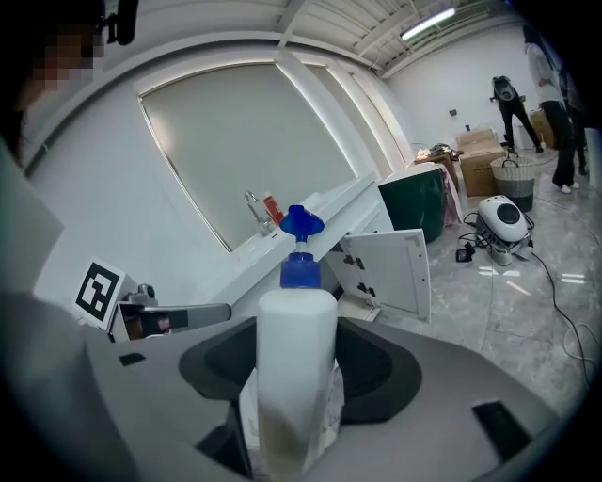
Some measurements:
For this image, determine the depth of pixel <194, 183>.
73.9 centimetres
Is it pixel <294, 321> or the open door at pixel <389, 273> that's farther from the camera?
The open door at pixel <389, 273>
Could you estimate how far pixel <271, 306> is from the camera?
7.5 centimetres
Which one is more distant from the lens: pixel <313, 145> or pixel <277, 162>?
Pixel <313, 145>
